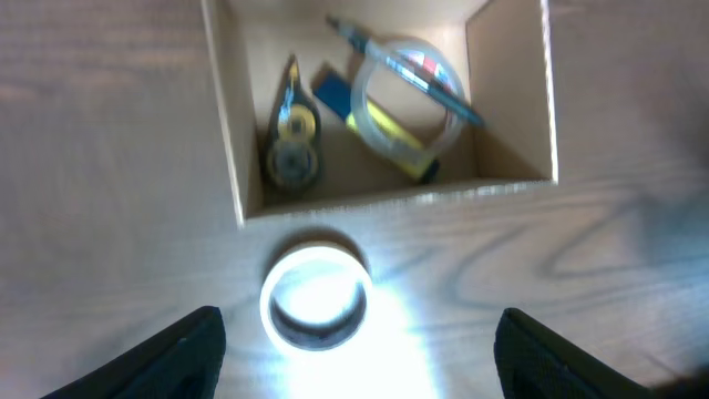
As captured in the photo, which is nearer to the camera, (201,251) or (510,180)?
(510,180)

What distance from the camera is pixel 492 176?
0.287m

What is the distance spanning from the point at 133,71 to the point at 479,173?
0.288 meters

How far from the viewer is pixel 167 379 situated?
7.1 cm

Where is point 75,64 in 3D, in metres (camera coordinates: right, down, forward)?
(-0.210, -0.101, 0.265)

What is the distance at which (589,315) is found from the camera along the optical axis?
344 mm

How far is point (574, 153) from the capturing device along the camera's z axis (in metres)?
0.325

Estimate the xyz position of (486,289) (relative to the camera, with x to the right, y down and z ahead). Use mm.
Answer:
(118, 82, 327)

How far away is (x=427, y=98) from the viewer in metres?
0.300

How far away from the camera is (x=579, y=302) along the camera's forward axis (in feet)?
1.119

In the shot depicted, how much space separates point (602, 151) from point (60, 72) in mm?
453

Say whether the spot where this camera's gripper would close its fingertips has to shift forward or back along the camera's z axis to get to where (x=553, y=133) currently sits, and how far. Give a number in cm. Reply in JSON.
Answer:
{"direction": "forward", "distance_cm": 12.3}

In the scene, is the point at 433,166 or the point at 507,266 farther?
the point at 507,266

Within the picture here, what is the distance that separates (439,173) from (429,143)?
0.027 m

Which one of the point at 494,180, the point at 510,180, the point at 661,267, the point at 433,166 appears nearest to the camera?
the point at 510,180

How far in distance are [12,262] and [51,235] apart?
0.113 ft

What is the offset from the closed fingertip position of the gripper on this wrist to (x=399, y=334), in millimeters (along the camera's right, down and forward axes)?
(38, 86, 225)

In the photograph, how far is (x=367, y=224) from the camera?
1.006 ft

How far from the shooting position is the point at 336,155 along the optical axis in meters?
0.297

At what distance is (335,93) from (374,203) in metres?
0.104

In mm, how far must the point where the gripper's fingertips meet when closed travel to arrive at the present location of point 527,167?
194

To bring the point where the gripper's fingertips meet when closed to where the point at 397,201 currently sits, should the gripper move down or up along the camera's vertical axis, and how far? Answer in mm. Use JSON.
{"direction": "up", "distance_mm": 33}

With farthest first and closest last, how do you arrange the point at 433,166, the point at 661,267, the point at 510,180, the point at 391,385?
the point at 661,267
the point at 391,385
the point at 433,166
the point at 510,180

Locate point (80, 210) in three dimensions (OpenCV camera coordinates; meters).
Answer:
(-0.215, 0.008, 0.276)

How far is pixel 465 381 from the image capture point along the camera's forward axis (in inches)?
13.14

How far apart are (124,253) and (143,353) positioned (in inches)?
10.23

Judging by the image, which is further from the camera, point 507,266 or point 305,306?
point 507,266
